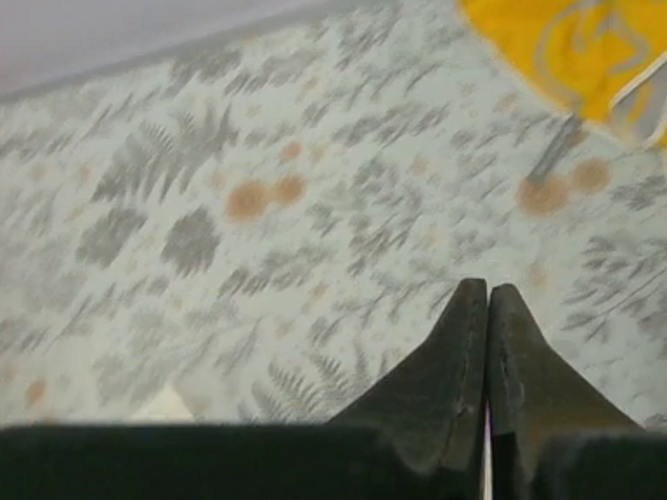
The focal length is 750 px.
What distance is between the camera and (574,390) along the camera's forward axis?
0.09 metres

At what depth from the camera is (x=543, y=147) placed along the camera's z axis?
568 mm

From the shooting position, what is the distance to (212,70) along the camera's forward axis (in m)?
0.76

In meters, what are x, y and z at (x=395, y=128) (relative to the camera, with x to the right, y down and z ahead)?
(0.054, -0.103, 0.637)

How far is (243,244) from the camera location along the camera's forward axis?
66.6cm

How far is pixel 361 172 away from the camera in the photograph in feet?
2.09

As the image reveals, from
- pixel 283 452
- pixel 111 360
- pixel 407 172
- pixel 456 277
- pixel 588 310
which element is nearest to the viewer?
pixel 283 452

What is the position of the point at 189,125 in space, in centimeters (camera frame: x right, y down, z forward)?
(-13.1, -11.8, 74.3)

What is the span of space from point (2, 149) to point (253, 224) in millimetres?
328

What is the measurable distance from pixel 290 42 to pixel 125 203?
0.697 feet

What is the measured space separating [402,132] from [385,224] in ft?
0.27

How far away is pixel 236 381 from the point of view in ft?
2.05

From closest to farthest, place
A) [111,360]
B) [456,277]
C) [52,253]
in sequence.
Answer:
1. [456,277]
2. [111,360]
3. [52,253]

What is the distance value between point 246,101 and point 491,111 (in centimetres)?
24.0

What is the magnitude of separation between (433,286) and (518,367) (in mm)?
483

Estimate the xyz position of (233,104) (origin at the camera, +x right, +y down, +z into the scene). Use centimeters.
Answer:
(-9.0, -13.6, 72.8)

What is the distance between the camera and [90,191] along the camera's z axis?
0.77 metres

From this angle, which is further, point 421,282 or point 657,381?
point 421,282

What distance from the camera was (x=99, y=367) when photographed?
2.265ft

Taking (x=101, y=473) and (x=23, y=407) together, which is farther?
(x=23, y=407)

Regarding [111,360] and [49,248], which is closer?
[111,360]

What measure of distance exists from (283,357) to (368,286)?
86 mm

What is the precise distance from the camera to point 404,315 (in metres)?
0.58
